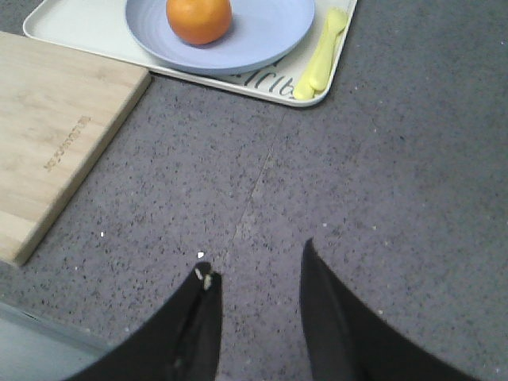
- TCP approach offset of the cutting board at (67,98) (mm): 319
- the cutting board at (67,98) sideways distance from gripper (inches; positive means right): -7.8
